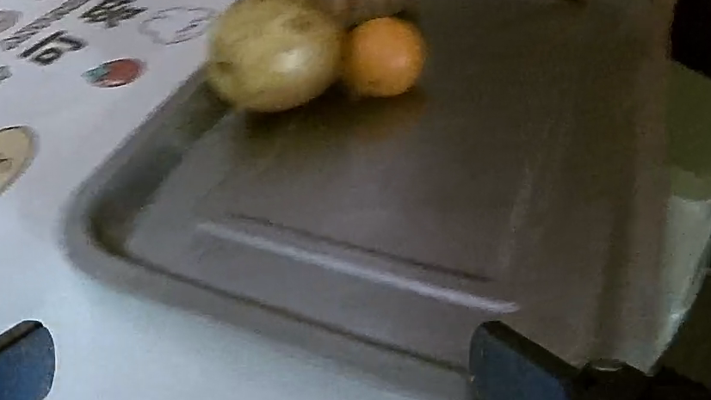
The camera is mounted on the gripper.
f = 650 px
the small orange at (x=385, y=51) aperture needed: 3.5 cm
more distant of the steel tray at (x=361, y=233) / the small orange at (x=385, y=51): the small orange
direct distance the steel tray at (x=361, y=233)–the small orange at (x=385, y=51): 8.3 cm
